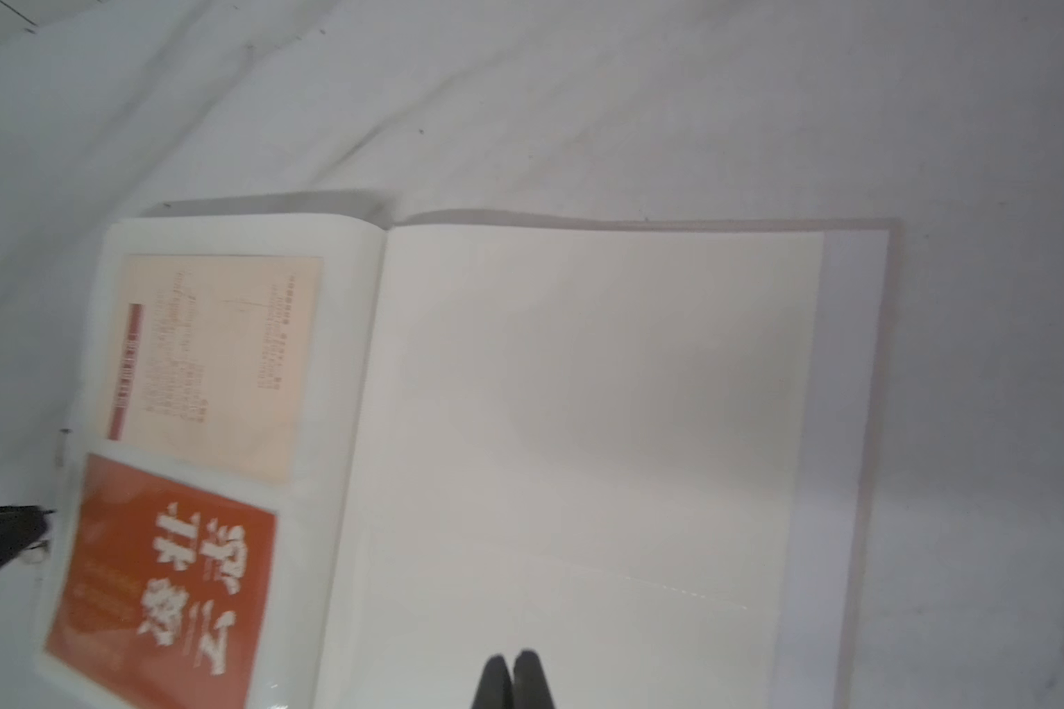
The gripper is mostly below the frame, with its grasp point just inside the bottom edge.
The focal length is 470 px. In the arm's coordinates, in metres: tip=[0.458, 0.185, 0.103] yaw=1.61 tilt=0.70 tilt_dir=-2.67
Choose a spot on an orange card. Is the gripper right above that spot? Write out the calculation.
Orange card: at (161, 608)
Going straight down, the gripper lands at: (584, 601)
Gap right in the picture ≈ -0.195 m
Gap up in the picture ≈ -0.014 m
Picture right, in the arm's axes = (cos(yaw), sin(yaw)) = (cos(1.61), sin(1.61)) = (-0.039, 0.999)
Picture up, in the arm's axes = (-sin(yaw), cos(yaw)) = (-0.999, -0.039)
Move = gap right · picture right + gap up · picture up = -0.195 · (-0.039, 0.999) + (-0.014) · (-0.999, -0.039) = (0.022, -0.194) m
Goal = tip + move = (0.458, 0.185) + (0.022, -0.194) = (0.480, -0.009) m
Distance to move = √(0.022² + (-0.194)²) = 0.195 m
Lined up (within 0.02 m)? 0.195 ≥ 0.02, so no
